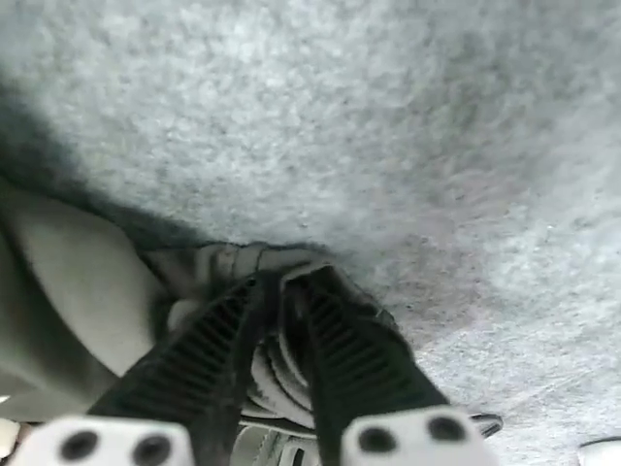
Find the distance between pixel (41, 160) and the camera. roughly 4.0 inches
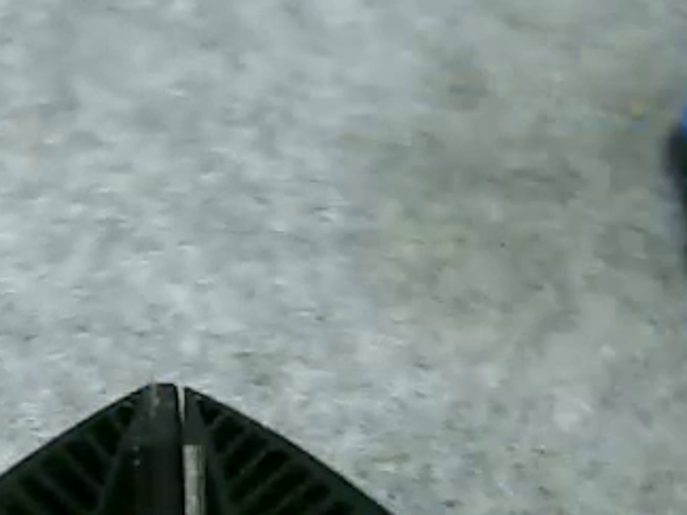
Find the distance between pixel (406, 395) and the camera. roughly 7.9 inches
